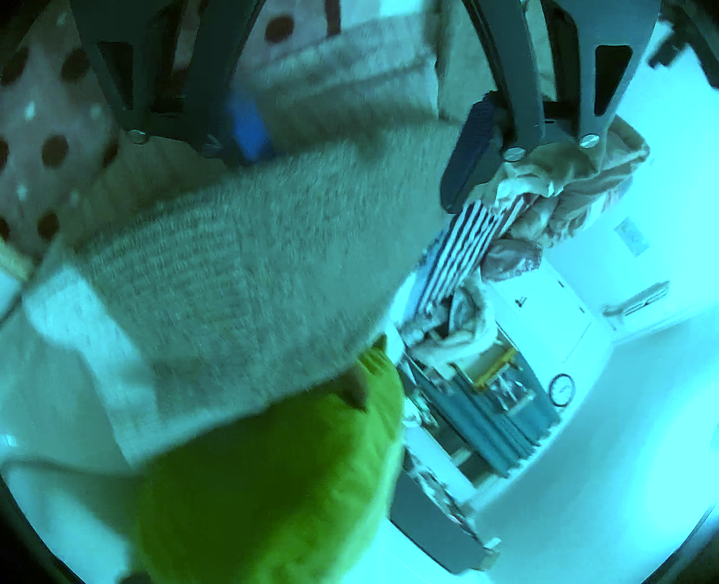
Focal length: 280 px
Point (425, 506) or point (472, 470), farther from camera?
Point (472, 470)

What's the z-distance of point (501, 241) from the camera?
1.14 metres

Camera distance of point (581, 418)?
2.18 metres

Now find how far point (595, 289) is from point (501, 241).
2.86 metres

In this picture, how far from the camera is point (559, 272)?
3.16 metres

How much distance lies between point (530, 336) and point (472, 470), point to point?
1.77 metres

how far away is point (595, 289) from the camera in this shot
2.67 metres

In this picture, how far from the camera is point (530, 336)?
2.92 metres

